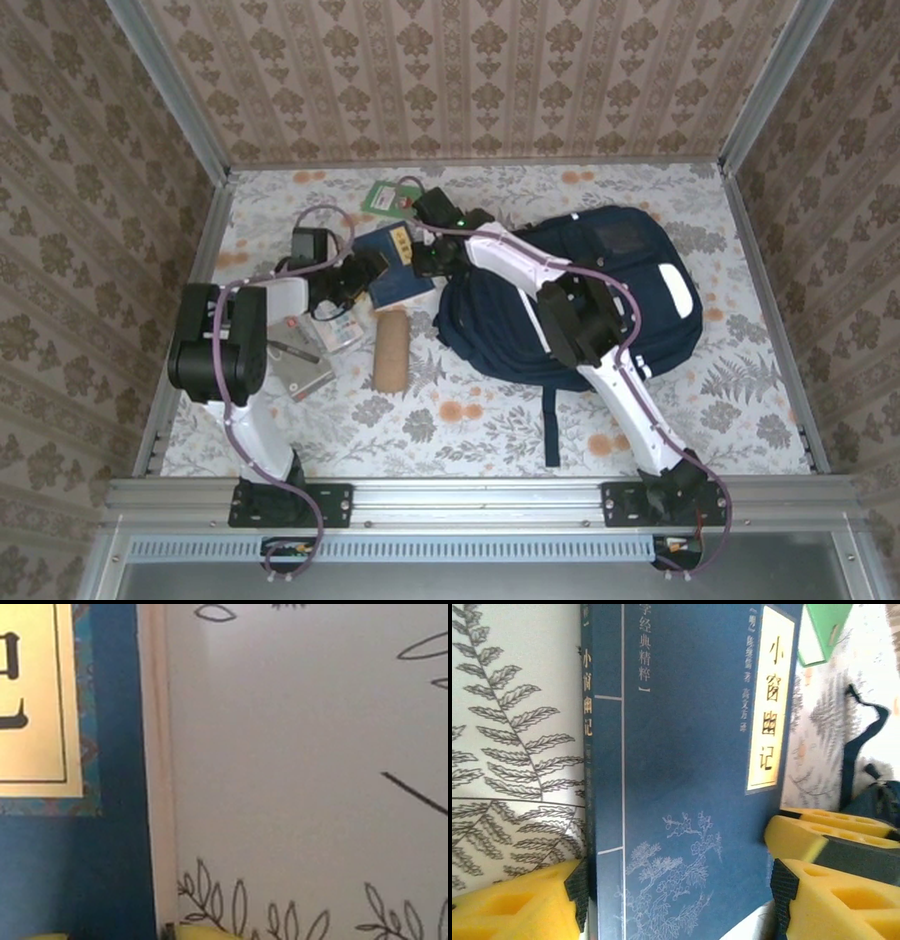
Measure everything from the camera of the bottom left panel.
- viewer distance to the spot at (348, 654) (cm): 8.9
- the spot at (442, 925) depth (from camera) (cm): 9.2
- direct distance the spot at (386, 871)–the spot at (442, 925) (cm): 0.9
